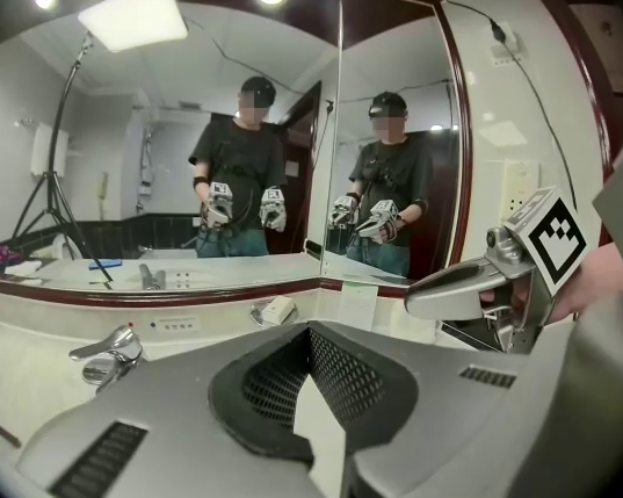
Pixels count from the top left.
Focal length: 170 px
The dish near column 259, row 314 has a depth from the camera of 14.7 inches.
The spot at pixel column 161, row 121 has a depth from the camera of 53.8 inches.
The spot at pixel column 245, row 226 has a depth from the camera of 36.5 inches.
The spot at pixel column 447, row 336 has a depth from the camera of 16.7 inches.
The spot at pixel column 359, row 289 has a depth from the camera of 17.5 inches.
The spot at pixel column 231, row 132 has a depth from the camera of 28.8 inches.
